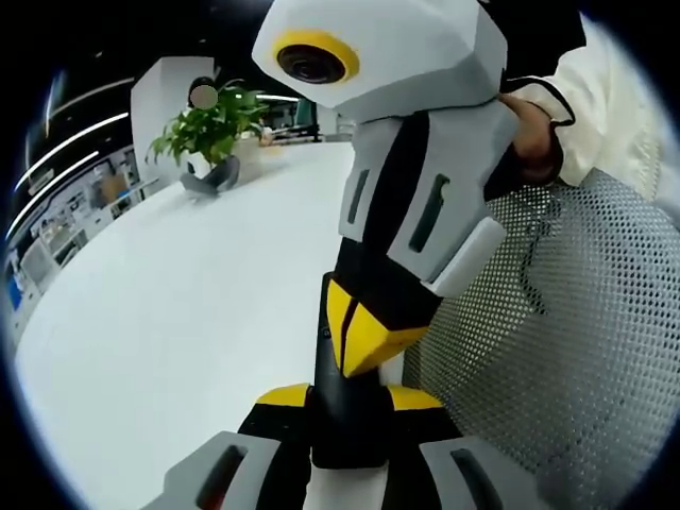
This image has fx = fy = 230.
3D distance between the white table @ (191,298) and the point at (181,378): 9.4 centimeters
the potted plant @ (213,128) compared to the white table @ (191,298), nearer: the white table
depth margin the point at (193,295) over the point at (181,378): 7.1 centimeters
